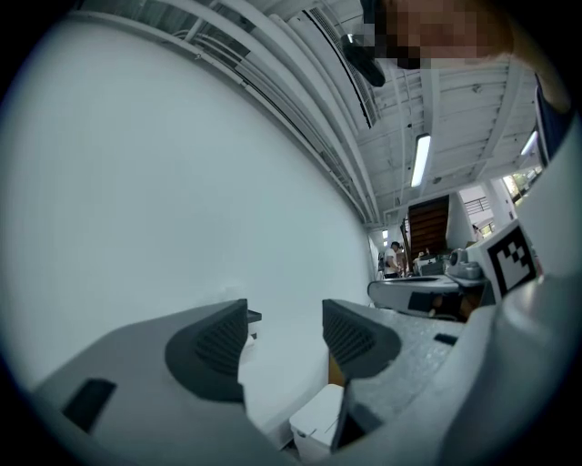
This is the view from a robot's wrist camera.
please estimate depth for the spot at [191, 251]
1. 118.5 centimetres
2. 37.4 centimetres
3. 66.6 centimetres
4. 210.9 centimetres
2.
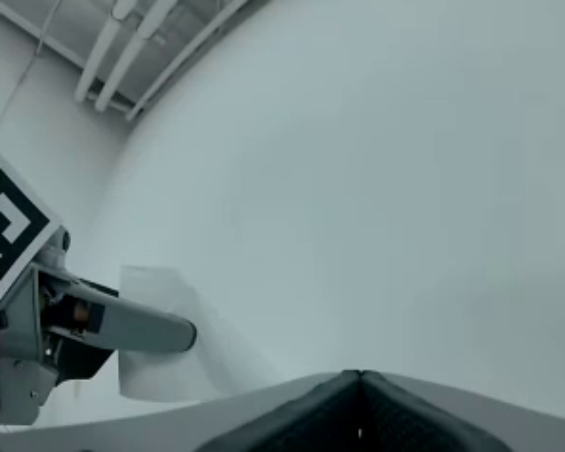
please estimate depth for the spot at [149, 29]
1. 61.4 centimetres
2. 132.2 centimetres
2.
